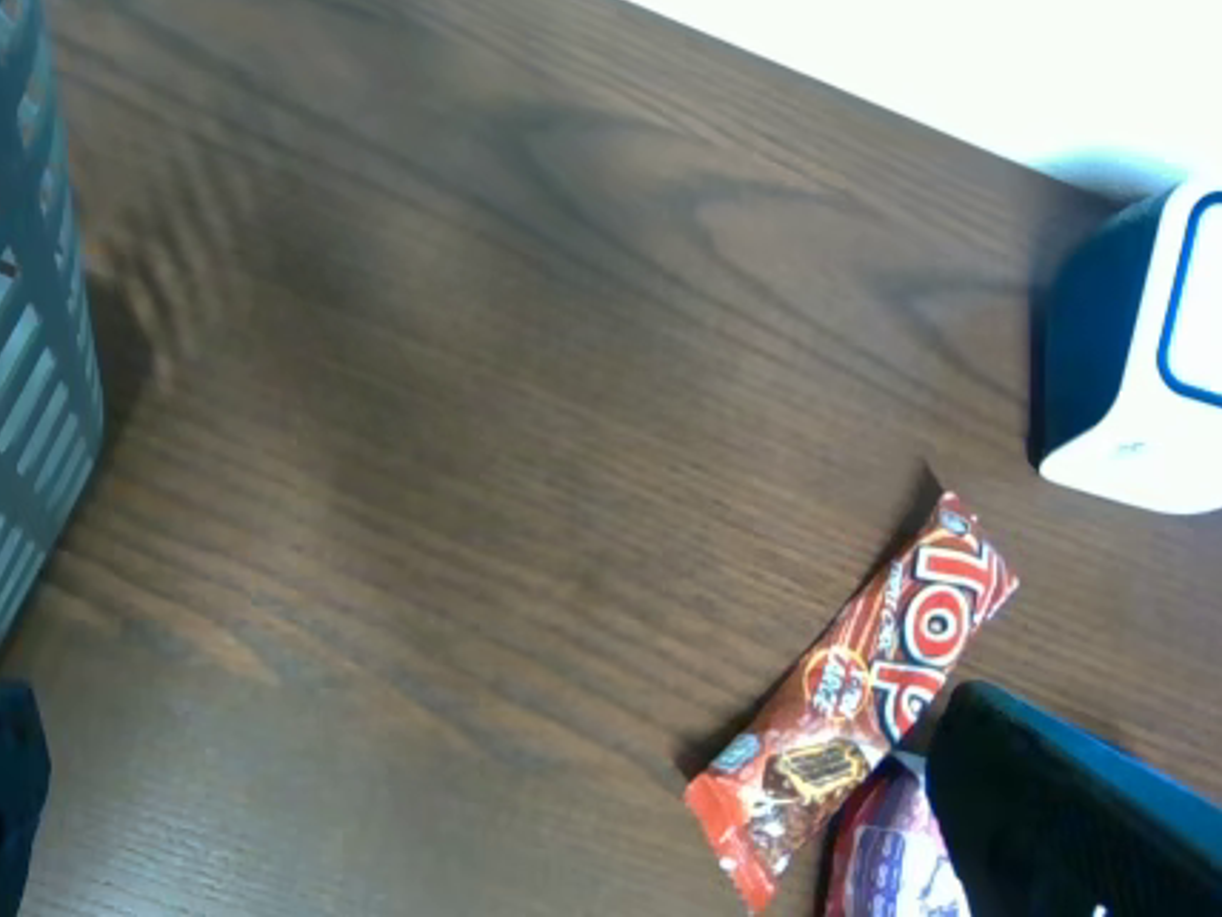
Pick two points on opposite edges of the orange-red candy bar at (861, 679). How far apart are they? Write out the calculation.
Physical size ≈ 16.3 cm
Opposite edges: (719, 855), (980, 534)
Size in the image = √((980 − 719)² + (855 − 534)²) = 414 px
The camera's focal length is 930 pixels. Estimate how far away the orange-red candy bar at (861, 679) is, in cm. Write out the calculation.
Depth = focal length × physical size ÷ size in the image = 930 × 16.3 ÷ 414 = 36.6 cm
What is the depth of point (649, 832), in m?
0.336
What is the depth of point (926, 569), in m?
0.364
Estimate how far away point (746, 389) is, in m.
0.399
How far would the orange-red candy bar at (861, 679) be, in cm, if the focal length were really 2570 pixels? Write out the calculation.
Depth = focal length × physical size ÷ size in the image = 2570 × 16.3 ÷ 414 = 101.2 cm
